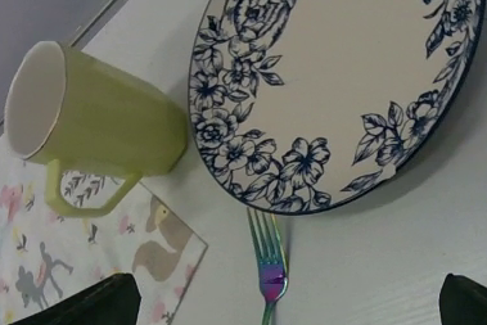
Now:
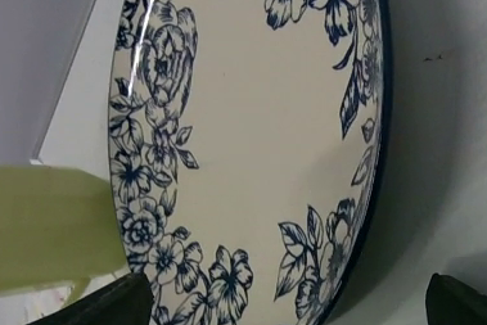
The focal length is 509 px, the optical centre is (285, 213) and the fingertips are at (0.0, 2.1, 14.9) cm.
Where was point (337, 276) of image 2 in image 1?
[421, 133]
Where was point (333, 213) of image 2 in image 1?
[414, 102]
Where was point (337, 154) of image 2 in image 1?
[420, 67]
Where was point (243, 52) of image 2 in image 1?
[343, 6]
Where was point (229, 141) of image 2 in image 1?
[318, 65]
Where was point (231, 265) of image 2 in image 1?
[308, 150]
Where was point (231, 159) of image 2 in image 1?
[319, 77]
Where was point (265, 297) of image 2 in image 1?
[342, 165]
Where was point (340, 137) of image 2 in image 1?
[424, 57]
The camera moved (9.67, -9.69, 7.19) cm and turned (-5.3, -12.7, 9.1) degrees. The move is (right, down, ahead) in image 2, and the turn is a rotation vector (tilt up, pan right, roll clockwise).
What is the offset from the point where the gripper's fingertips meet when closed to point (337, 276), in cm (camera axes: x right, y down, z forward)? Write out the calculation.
Match in image 1: (421, 133)
Lens distortion: small
Without the rotation = (421, 133) rotated by (5.3, 12.7, -9.1) degrees = (535, 42)
Parallax in y = 42 - 276 = -234 px
Pixels from centre = 42 - 213 = -171 px
Depth = (focal length * move down - pixels from centre * move ahead) / parallax = (509 * (-9.69) - (-171) * 7.19) / (-234) = (-4932.21 - (-1229.49)) / (-234) = -3702.72 / (-234) = 15.8 cm
Right of the camera = (x - centre x) * depth / focal length = (337 - 285) * 15.8 / 509 = 1.6 cm
Down from the camera = (y - centre y) * depth / focal length = (276 - 213) * 15.8 / 509 = 2.0 cm
Offset = (right, down, depth) - fingertips = (1.6, 2.0, 15.8) - (0.0, 2.1, 14.9) = (1.6, -0.1, 0.9) cm
Would closing now pinch that exact spot? maybe
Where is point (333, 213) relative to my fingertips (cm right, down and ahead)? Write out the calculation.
Match in image 1: (414, 102)
Lens distortion: small
Without the rotation = (414, 102) rotated by (5.3, 12.7, -9.1) degrees = (522, 9)
Parallax in y = 9 - 213 = -204 px
Pixels from centre = 9 - 213 = -204 px
Depth = (focal length * move down - pixels from centre * move ahead) / parallax = (509 * (-9.69) - (-204) * 7.19) / (-204) = (-4932.21 - (-1466.76)) / (-204) = -3465.45 / (-204) = 17.0 cm
Right of the camera = (x - centre x) * depth / focal length = (333 - 285) * 17.0 / 509 = 1.6 cm
Down from the camera = (y - centre y) * depth / focal length = (213 - 213) * 17.0 / 509 = 0.0 cm
Offset = (right, down, depth) - fingertips = (1.6, 0.0, 17.0) - (0.0, 2.1, 14.9) = (1.6, -2.1, 2.1) cm
Would closing now pinch that exact spot? no
